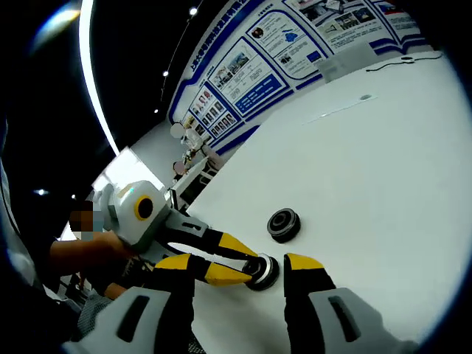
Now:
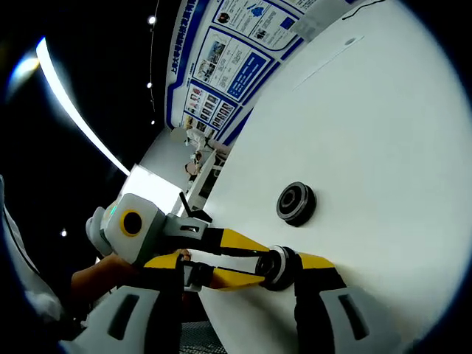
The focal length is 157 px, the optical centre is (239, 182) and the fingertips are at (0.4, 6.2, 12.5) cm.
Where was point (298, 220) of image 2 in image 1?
[283, 238]
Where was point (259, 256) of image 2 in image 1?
[247, 260]
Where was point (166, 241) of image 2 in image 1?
[166, 232]
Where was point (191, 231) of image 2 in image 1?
[192, 228]
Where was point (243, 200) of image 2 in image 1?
[233, 213]
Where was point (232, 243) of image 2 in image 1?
[230, 244]
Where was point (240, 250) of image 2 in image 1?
[234, 252]
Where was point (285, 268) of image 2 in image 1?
[269, 273]
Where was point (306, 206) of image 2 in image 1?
[292, 228]
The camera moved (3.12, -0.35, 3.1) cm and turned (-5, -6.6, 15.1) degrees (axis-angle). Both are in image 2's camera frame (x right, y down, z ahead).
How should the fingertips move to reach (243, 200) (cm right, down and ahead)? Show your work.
Match in image 1: (233, 213)
Lens distortion: small
Without the rotation = (233, 213) rotated by (5, 6.6, -15.1) degrees = (257, 197)
Parallax in x = 257 - 243 = 14 px
Pixels from centre = 257 - 239 = 18 px
Depth = (focal length × move right - pixels from centre × move ahead) / parallax = (157 × 3.12 - 18 × 3.1) / 14 = (489.84 - 55.8) / 14 = 434.04 / 14 = 31.0 cm
Right of the camera = (x - centre x) × depth / focal length = (243 - 239) × 31.0 / 157 = 0.8 cm
Down from the camera = (y - centre y) × depth / focal length = (200 - 182) × 31.0 / 157 = 3.6 cm
Offset = (right, down, depth) - fingertips = (0.8, 3.6, 31.0) - (0.4, 6.2, 12.5) = (0.4, -2.6, 18.5) cm
Between the fingers? no
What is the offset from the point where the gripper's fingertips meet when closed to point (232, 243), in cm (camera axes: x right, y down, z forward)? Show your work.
Match in image 1: (230, 244)
Lens distortion: small
Without the rotation = (230, 244) rotated by (5, 6.6, -15.1) degrees = (262, 227)
Parallax in x = 262 - 232 = 30 px
Pixels from centre = 262 - 239 = 23 px
Depth = (focal length × move right - pixels from centre × move ahead) / parallax = (157 × 3.12 - 23 × 3.1) / 30 = (489.84 - 71.3) / 30 = 418.54 / 30 = 14.0 cm
Right of the camera ≈ -0.6 cm
Down from the camera ≈ 5.7 cm
Offset = (right, down, depth) - fingertips = (-0.6, 5.7, 14.0) - (0.4, 6.2, 12.5) = (-1.0, -0.5, 1.5) cm
Between the fingers? maybe
